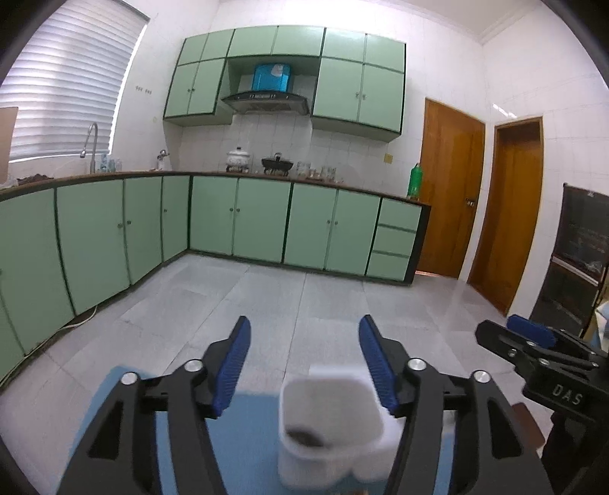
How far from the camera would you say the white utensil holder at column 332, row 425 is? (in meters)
0.134

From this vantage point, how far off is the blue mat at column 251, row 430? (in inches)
8.4

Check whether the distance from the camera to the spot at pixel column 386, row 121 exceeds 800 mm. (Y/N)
Y

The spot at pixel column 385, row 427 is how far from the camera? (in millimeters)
127

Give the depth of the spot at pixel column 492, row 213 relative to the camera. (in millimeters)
2059

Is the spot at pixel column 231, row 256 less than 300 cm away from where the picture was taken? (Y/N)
Y

